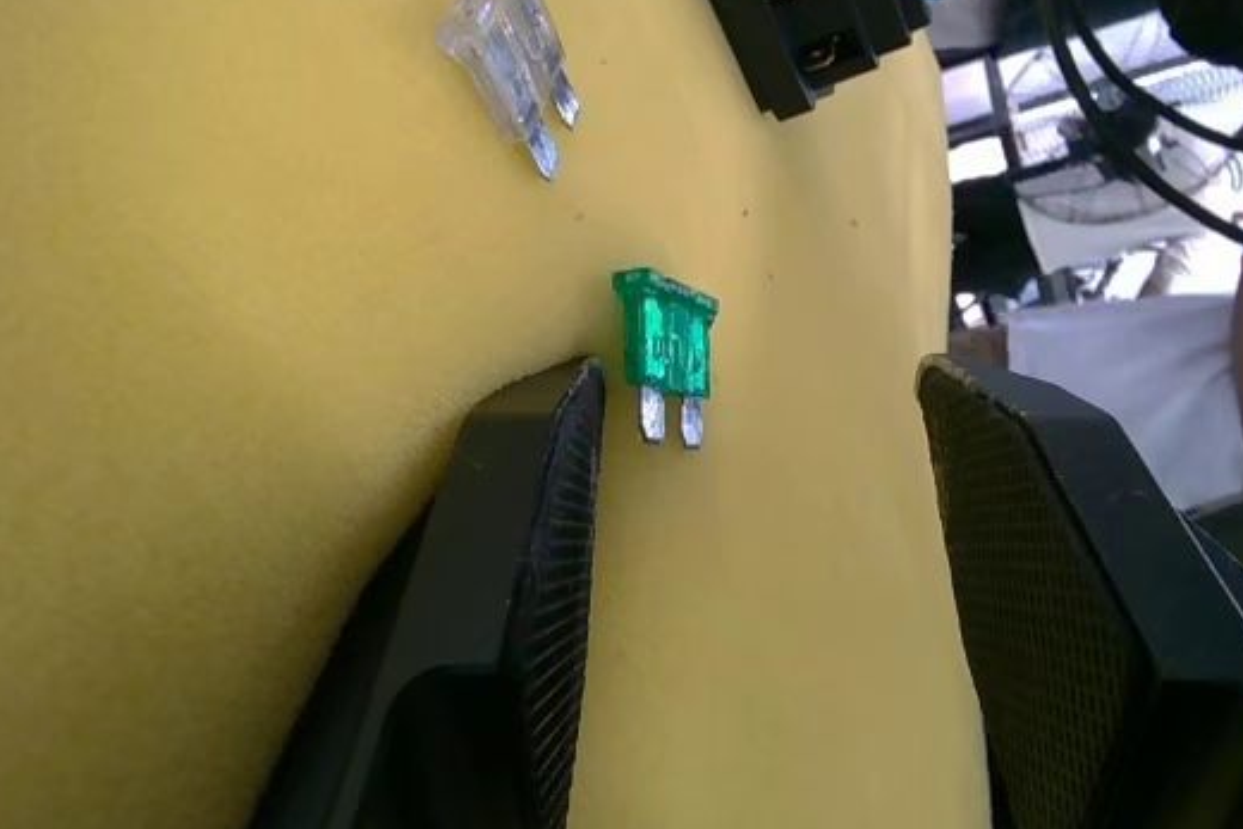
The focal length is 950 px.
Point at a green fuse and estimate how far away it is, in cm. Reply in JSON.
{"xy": [668, 318], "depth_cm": 11.4}
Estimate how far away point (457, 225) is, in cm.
9.3
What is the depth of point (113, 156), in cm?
6.3
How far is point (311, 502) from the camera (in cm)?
7.1
